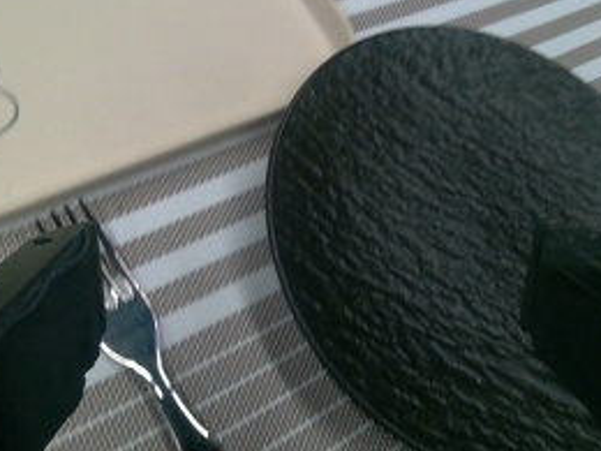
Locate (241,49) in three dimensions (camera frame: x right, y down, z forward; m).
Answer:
(-0.029, -0.087, 0.245)

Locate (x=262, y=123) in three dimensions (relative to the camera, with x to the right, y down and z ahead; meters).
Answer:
(-0.018, -0.048, 0.237)

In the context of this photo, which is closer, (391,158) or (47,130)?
(47,130)

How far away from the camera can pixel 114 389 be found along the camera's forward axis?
0.589 ft

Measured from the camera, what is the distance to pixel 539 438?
0.659ft

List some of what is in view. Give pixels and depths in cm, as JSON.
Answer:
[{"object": "striped placemat", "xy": [243, 248], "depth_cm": 21.2}, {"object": "black plate", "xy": [461, 239], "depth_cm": 23.4}, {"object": "fork", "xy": [139, 341], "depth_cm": 18.6}]

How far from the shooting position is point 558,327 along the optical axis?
3.44 inches

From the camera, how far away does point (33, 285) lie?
2.71 inches

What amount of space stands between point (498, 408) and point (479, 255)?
65mm

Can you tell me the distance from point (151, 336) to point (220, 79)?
0.123 meters

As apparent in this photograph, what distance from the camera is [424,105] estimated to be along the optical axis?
0.251 meters

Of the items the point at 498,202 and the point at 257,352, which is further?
the point at 498,202

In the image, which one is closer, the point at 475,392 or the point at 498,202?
the point at 475,392

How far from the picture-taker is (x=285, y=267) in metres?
0.191

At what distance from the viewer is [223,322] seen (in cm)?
19.9

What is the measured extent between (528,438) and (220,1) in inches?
9.47

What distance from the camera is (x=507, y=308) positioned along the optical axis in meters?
0.226
